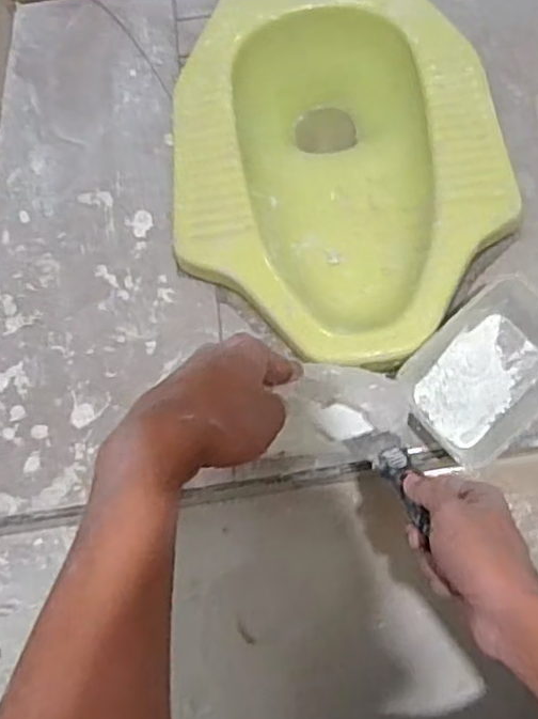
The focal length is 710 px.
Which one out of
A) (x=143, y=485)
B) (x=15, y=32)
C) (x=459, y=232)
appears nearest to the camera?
(x=143, y=485)

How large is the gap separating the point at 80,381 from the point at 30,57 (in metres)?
0.409

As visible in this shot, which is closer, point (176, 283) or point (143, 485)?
point (143, 485)

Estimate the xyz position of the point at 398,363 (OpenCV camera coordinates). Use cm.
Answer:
(12.6, 0.3, 67.7)

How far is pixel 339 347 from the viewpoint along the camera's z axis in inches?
26.87

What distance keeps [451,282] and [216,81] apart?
1.124ft

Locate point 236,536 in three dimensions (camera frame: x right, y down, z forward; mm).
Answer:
(-31, 186, 793)

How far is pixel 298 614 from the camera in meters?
0.771

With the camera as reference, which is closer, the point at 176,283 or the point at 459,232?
the point at 459,232

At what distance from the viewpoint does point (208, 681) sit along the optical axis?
77.0cm

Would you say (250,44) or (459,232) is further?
(250,44)

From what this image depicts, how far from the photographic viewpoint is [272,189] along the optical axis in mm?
792

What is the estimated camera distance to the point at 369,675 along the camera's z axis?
29.55 inches

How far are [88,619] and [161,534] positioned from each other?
0.153 feet

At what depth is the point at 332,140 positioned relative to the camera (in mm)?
887

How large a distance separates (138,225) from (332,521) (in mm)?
383

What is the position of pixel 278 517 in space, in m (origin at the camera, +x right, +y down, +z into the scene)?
(0.013, 0.166, 0.786)

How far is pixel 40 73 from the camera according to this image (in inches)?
33.25

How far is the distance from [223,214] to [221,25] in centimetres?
23.4

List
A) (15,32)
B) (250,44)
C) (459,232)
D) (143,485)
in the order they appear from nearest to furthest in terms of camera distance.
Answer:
1. (143,485)
2. (459,232)
3. (250,44)
4. (15,32)

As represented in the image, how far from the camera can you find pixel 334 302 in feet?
2.401

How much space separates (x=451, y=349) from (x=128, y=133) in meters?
0.445

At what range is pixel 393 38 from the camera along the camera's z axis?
0.766 meters
